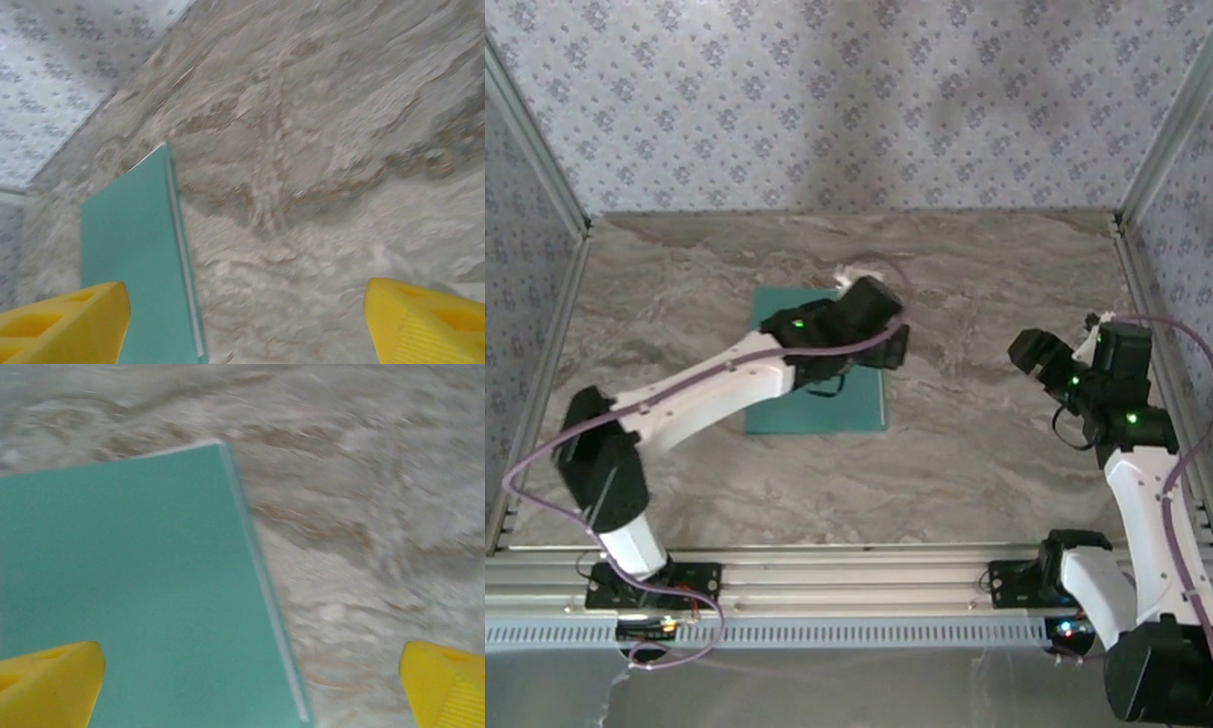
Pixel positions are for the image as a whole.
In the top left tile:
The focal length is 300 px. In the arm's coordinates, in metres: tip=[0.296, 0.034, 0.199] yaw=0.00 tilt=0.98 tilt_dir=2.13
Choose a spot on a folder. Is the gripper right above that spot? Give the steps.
Folder: pixel (125, 250)
Spot straight below the gripper: (391, 286)
Offset right in the picture ≈ -0.374 m
Offset up in the picture ≈ 0.059 m
Picture right, in the arm's axes = (cos(yaw), sin(yaw)) = (cos(0.00), sin(0.00)) = (1.000, 0.000)
Picture up, in the arm's axes = (-sin(yaw), cos(yaw)) = (0.000, 1.000)
Move = offset right · picture right + offset up · picture up = -0.374 · (1.000, 0.000) + 0.059 · (0.000, 1.000) = (-0.374, 0.059) m
Target = tip + move = (0.296, 0.034) + (-0.374, 0.059) = (-0.078, 0.093) m
Distance to move = √((-0.374)² + 0.059²) = 0.379 m
Lined up (within 0.02 m)? 0.379 ≥ 0.02, so no
